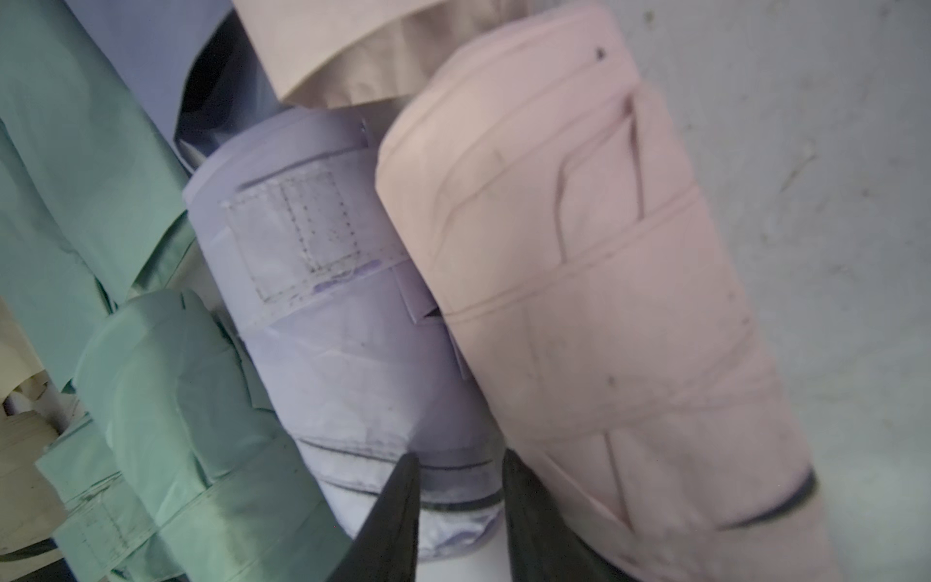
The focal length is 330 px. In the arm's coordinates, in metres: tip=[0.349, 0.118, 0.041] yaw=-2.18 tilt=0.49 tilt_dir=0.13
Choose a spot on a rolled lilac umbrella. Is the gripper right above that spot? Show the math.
Rolled lilac umbrella: at (342, 327)
Spot straight below the gripper: (463, 468)
Gap right in the image ≈ -0.033 m
Gap up in the image ≈ 0.039 m
Image right, in the arm's axes = (cos(yaw), sin(yaw)) = (cos(-2.18), sin(-2.18)) = (-0.572, -0.820)
Image up, in the arm's axes = (-sin(yaw), cos(yaw)) = (0.820, -0.572)
Move = gap right · image right + gap up · image up = -0.033 · (-0.572, -0.820) + 0.039 · (0.820, -0.572) = (0.051, 0.005) m
Goal = tip + move = (0.349, 0.118) + (0.051, 0.005) = (0.400, 0.123) m
Distance to move = √(0.051² + 0.005²) = 0.051 m
Lined up (within 0.02 m)? 0.051 ≥ 0.02, so no
